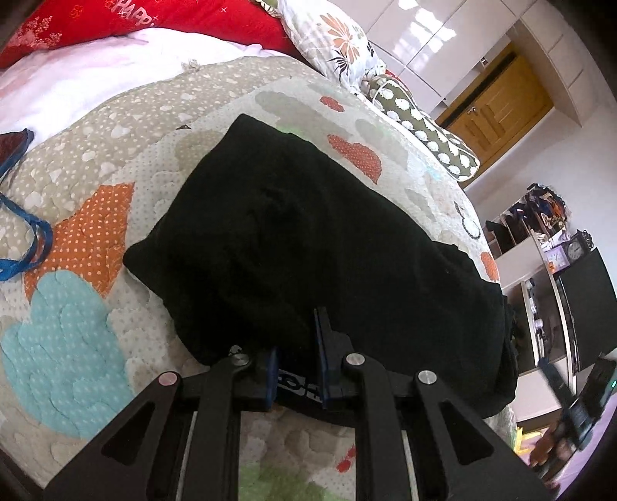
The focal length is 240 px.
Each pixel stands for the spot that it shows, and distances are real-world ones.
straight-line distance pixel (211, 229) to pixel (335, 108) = 346 millimetres
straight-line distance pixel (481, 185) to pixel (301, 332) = 3228 millimetres
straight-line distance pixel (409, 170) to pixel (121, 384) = 456 millimetres
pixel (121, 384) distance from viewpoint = 73 millimetres
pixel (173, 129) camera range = 166 millimetres
